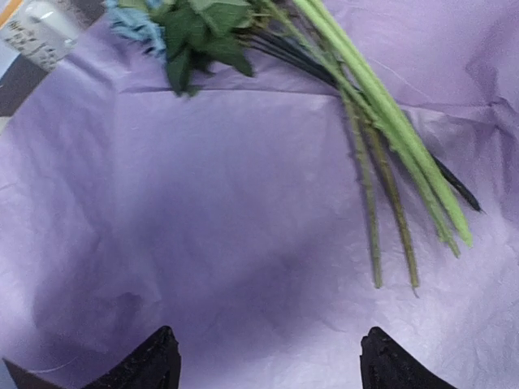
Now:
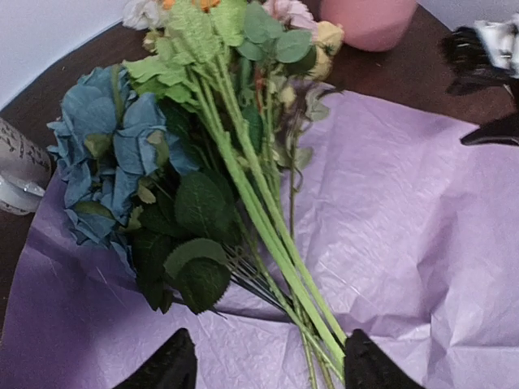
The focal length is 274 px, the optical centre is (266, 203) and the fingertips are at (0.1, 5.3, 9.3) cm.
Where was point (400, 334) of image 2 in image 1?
[456, 113]
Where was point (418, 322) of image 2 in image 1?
[474, 107]
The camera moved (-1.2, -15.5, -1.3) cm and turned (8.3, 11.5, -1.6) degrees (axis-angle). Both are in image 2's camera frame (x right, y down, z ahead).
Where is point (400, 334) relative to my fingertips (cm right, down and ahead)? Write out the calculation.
Match in image 1: (456, 113)
Lens distortion: too large to triangulate
Depth ≈ 20.7 cm
Right of the camera ≈ 12.0 cm
Down from the camera ≈ 11.8 cm
From the fingertips = (right, down, depth) - fingertips = (12.0, 11.8, 20.7) - (0.1, 5.3, 9.3) = (11.9, 6.5, 11.4) cm
Between the fingers? no
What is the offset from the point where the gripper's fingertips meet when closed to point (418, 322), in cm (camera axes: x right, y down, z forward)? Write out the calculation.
Match in image 1: (474, 107)
Lens distortion: too large to triangulate
Depth ≈ 21.0 cm
Right of the camera ≈ 14.0 cm
Down from the camera ≈ 11.1 cm
From the fingertips = (right, down, depth) - fingertips = (14.0, 11.1, 21.0) - (0.1, 5.3, 9.3) = (13.9, 5.8, 11.7) cm
Between the fingers? no
